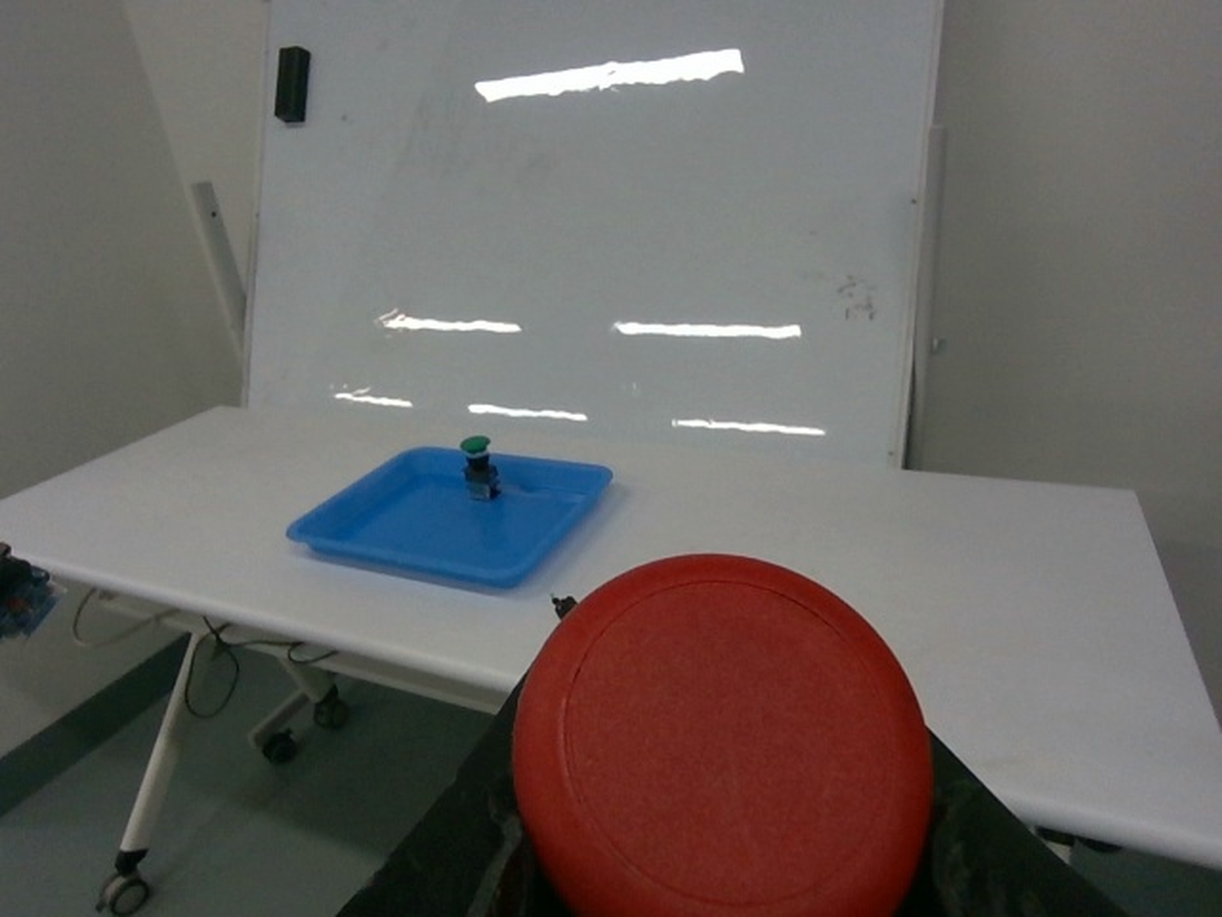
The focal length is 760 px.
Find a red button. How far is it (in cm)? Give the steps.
Position in the image: (722, 740)
Edges: (514, 736), (927, 736)
Span in the image = 927 − 514 = 413 px
Physical span ≈ 3.8 cm
Depth = focal length × physical span ÷ span in the image = 760 × 3.8 ÷ 413 = 7.0 cm
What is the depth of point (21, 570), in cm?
48.6
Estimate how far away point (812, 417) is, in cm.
102.8
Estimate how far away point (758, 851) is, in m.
0.062
